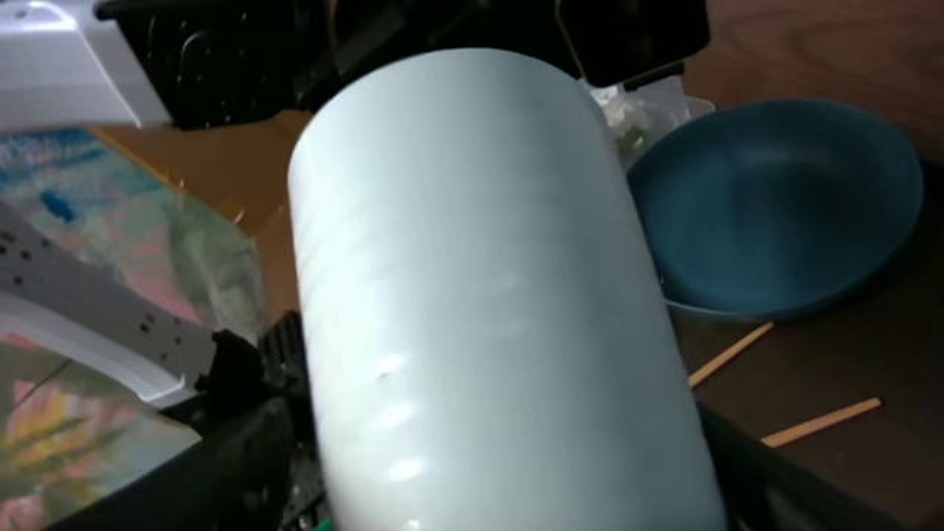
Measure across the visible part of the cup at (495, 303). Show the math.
Real span ≈ 6.1 cm
Edge pixels: (306, 333), (655, 279)
Span in pixels = √((655 - 306)² + (333 - 279)²) = 353 px
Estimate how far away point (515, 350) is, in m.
0.07
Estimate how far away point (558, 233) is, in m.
0.07
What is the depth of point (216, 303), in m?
0.98
